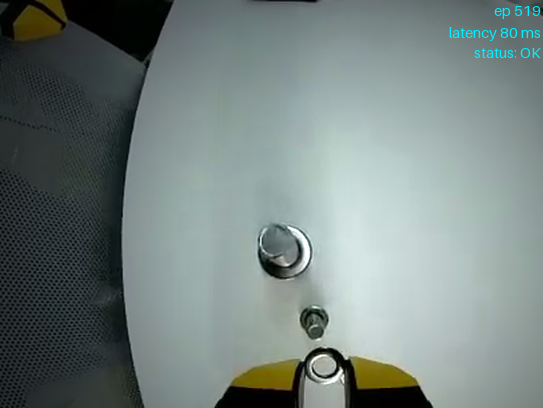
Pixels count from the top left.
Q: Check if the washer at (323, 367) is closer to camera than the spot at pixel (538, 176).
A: Yes.
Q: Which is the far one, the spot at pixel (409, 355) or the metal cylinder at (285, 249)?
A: Ranking the spot at pixel (409, 355) and the metal cylinder at (285, 249) by depth, the farther comes out as the spot at pixel (409, 355).
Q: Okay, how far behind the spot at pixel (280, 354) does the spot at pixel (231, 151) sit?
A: Subtracting the depth of the spot at pixel (280, 354) from that of the spot at pixel (231, 151) gives 52 mm.
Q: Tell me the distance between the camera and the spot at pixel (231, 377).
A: Measured from the camera, the spot at pixel (231, 377) is 186 mm away.
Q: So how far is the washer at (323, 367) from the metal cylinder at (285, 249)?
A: Straight-line distance, the washer at (323, 367) to the metal cylinder at (285, 249): 61 mm.
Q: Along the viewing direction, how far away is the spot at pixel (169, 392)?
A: In this image, the depth of the spot at pixel (169, 392) is roughly 186 mm.
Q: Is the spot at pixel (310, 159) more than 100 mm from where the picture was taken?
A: Yes.
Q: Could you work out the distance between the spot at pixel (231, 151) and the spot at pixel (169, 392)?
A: The Euclidean distance from the spot at pixel (231, 151) to the spot at pixel (169, 392) measures 213 mm.
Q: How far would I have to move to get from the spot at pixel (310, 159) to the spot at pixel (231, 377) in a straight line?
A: The 3D distance between the spot at pixel (310, 159) and the spot at pixel (231, 377) comes to 184 mm.
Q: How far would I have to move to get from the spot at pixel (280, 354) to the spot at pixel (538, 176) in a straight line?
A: The spot at pixel (280, 354) and the spot at pixel (538, 176) sit about 308 mm from each other.
